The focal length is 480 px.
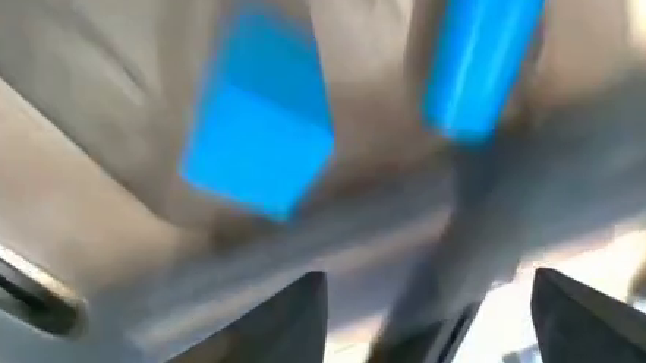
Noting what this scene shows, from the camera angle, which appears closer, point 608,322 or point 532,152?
point 608,322

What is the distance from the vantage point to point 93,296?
0.827 ft

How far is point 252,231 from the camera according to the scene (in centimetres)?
23.6

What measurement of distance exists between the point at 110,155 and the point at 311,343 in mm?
145

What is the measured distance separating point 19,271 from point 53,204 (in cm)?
4.7

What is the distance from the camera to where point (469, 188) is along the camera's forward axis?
22.7 cm

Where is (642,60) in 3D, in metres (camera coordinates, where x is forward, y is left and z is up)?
(0.194, -0.140, 0.054)

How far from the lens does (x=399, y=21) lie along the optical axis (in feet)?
0.582

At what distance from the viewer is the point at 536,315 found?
0.095 metres

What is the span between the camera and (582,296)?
3.24 inches

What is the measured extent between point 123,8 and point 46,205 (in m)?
0.096

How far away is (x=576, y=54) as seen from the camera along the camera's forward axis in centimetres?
19.1

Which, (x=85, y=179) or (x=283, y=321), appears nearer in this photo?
(x=283, y=321)

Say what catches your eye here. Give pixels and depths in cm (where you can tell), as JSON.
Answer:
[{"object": "blue bar", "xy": [487, 40], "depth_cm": 16.1}, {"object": "blue cube", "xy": [260, 110]}]

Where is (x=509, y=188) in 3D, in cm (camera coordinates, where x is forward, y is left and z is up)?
(22.6, -9.2, -0.3)

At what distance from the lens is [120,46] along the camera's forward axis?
0.176 m

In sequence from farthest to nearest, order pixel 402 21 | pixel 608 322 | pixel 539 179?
pixel 539 179 → pixel 402 21 → pixel 608 322

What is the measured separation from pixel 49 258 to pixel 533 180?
0.231m
